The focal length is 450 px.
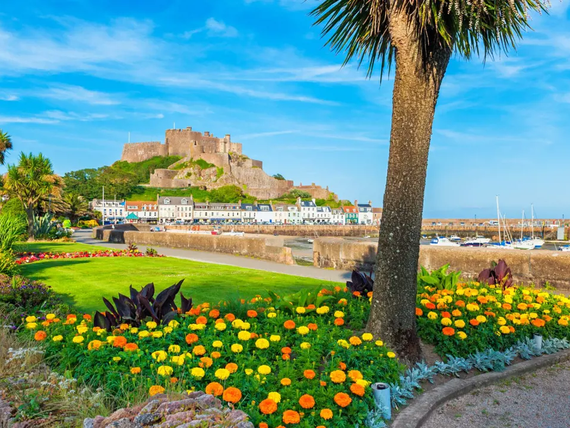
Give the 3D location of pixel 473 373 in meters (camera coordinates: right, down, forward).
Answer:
(1.92, 1.62, 4.53)

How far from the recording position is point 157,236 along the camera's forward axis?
23.3 meters

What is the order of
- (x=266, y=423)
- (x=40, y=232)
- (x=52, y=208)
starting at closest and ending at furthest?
(x=266, y=423), (x=40, y=232), (x=52, y=208)

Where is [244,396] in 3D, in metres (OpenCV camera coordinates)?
(-0.28, 1.31, 3.24)

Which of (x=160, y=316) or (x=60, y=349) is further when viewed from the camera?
(x=160, y=316)

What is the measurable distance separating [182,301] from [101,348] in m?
1.31

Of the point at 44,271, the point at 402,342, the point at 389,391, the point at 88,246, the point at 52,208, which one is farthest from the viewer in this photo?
the point at 52,208

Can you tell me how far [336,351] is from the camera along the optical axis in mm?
4049

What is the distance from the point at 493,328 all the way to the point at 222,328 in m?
3.11

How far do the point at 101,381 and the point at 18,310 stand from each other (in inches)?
116

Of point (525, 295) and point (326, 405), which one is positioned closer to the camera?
point (326, 405)

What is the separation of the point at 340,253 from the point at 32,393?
10374 mm

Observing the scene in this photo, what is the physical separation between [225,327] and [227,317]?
1.48 ft

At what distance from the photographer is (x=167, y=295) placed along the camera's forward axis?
5153mm

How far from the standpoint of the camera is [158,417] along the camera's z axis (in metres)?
2.51

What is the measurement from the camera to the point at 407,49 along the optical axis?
454cm

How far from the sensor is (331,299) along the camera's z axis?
19.8 feet

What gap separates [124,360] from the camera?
380 cm

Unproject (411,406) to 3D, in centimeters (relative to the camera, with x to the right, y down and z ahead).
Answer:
(103, 157, 364)

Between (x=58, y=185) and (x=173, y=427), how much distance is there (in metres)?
31.5

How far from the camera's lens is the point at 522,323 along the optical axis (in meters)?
5.37

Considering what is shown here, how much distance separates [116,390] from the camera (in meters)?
3.39
